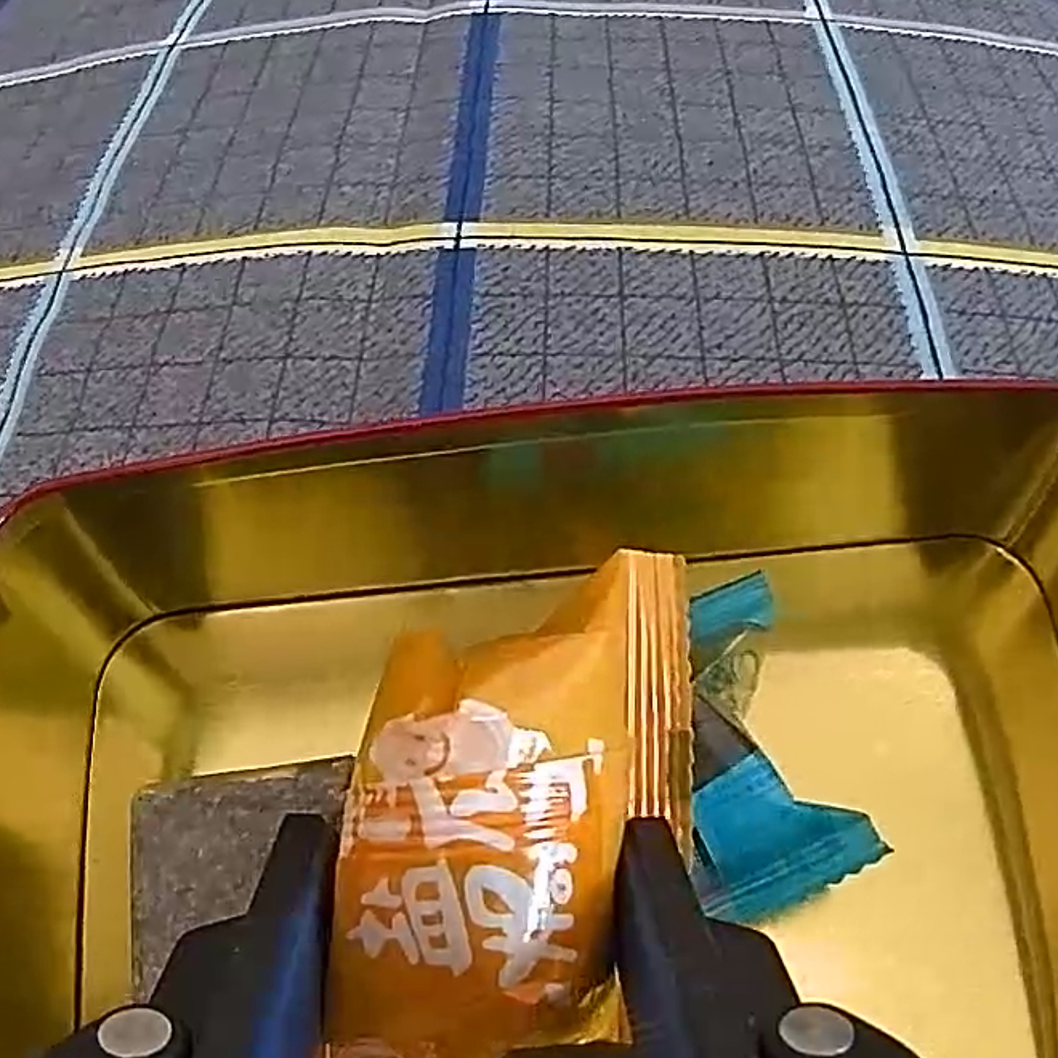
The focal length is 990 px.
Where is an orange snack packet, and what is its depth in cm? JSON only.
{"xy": [505, 768], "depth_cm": 10.5}
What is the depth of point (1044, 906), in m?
0.138
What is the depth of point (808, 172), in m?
0.219
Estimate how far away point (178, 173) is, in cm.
24.3
